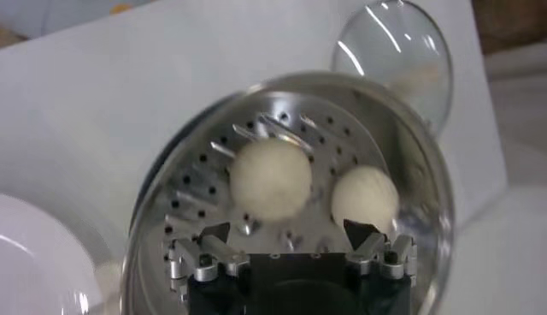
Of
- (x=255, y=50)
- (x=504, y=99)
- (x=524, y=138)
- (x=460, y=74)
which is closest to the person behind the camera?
(x=255, y=50)

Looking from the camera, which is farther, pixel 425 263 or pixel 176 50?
pixel 176 50

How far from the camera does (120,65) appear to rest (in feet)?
1.146

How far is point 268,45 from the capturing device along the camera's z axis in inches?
16.61

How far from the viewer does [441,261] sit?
281mm

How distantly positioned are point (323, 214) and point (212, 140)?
143 millimetres

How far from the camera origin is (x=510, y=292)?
0.481m

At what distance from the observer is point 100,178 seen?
1.152ft

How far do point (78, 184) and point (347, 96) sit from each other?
333mm

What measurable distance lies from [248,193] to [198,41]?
0.256 metres

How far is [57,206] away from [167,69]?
215 millimetres

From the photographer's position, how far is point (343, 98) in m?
0.282

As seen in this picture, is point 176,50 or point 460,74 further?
point 460,74

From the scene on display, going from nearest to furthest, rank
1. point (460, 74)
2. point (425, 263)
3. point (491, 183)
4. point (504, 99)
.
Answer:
point (425, 263)
point (460, 74)
point (491, 183)
point (504, 99)

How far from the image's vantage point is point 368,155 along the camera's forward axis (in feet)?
1.056

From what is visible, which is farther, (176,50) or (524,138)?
(524,138)

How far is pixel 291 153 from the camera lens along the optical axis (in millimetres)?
243

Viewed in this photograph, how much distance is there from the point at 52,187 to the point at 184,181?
20.6 cm

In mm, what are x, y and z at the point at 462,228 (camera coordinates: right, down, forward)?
(416, 147, 619)

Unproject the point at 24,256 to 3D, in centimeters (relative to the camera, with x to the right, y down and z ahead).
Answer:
(-29.0, 10.8, 32.2)

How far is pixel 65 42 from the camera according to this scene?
0.326 meters

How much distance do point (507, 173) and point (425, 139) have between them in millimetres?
666

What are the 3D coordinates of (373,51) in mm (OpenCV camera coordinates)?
(173, -195, 493)
